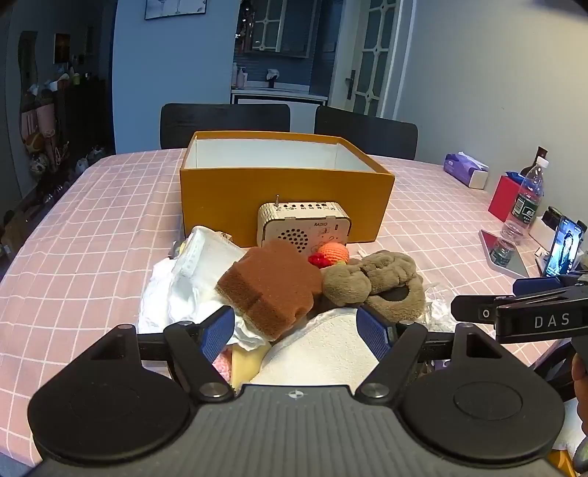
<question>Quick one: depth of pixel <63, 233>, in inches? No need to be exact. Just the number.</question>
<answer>13</answer>
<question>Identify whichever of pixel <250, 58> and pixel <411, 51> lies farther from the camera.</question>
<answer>pixel <250, 58></answer>
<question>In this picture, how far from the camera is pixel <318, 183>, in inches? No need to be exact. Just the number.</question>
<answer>14</answer>
